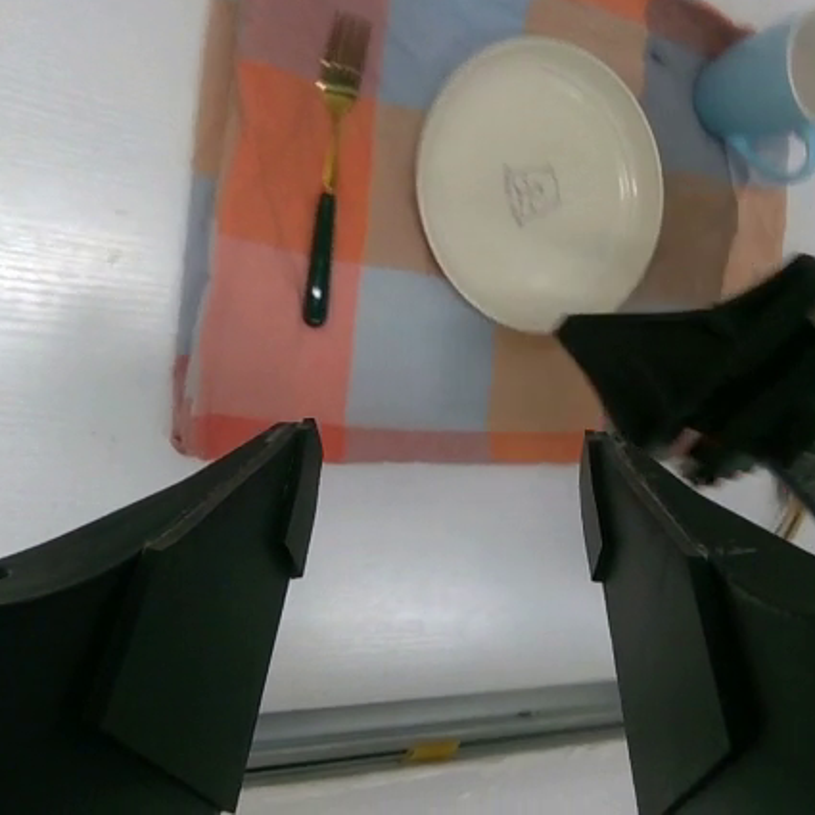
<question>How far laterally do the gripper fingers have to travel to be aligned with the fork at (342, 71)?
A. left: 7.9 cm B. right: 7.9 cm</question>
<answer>A</answer>
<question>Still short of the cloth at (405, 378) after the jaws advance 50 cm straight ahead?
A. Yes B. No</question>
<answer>B</answer>
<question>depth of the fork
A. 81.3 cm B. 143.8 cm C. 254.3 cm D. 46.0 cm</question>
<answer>D</answer>
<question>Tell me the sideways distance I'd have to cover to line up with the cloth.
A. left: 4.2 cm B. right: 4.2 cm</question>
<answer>A</answer>
